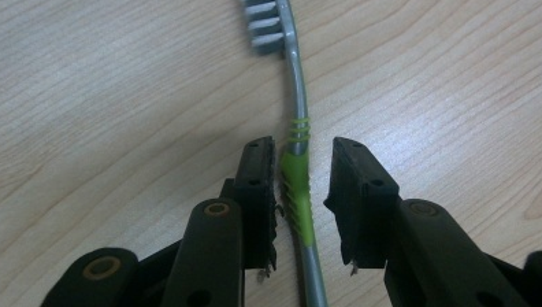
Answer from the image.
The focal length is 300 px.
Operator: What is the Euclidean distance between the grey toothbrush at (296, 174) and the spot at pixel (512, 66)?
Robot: About 0.116 metres.
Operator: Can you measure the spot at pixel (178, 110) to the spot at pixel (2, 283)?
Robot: About 0.095 metres.
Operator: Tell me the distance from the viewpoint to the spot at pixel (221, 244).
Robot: About 0.061 metres.
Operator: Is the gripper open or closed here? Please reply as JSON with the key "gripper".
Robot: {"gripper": "open"}
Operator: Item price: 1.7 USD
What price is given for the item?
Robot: 1.7 USD
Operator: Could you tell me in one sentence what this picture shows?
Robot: A black two-fingered gripper is positioned around a grey and green toothbrush lying on a pale wood-grain surface.
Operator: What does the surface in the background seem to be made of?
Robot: Wood or wood-look laminate
